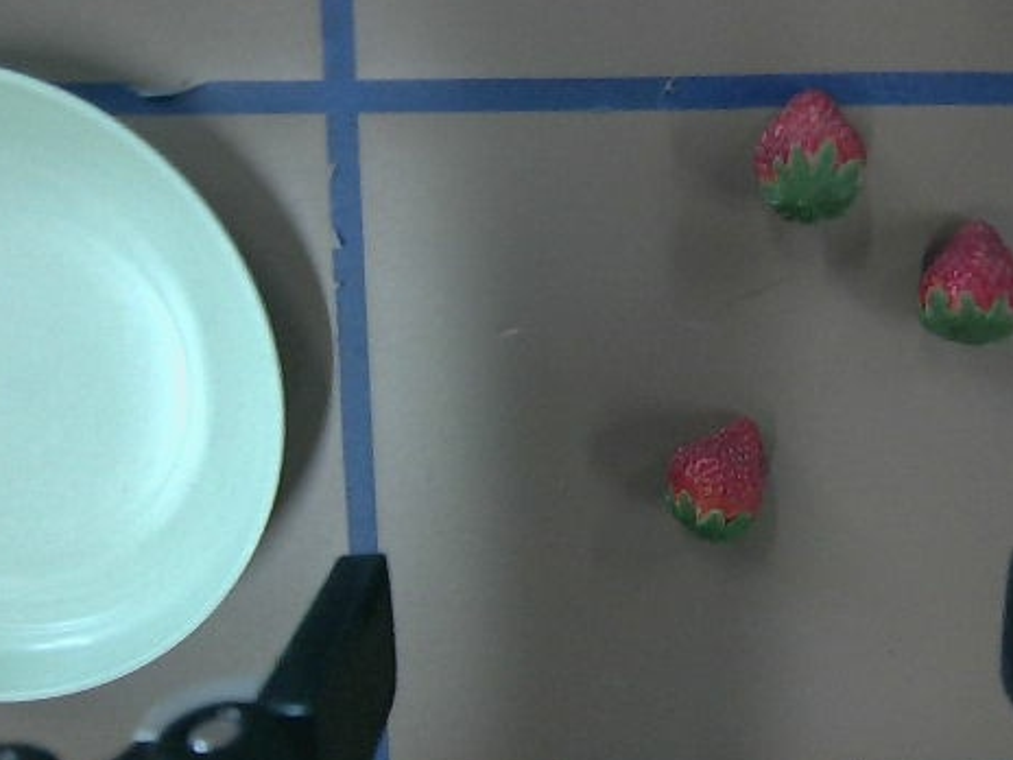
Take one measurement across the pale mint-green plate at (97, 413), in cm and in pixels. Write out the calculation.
Actual size ~ 17.7 cm
Opposite edges: (94, 110), (94, 684)
Size in pixels = 684 - 110 = 574 px
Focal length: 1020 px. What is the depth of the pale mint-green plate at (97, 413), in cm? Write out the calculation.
Depth = focal length * actual size / size in pixels = 1020 * 17.7 / 574 = 31.5 cm
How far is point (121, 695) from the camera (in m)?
0.349
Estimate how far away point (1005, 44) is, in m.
0.303
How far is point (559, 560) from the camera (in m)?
0.339
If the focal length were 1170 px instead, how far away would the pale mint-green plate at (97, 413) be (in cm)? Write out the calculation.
Depth = focal length * actual size / size in pixels = 1170 * 17.7 / 574 = 36.1 cm
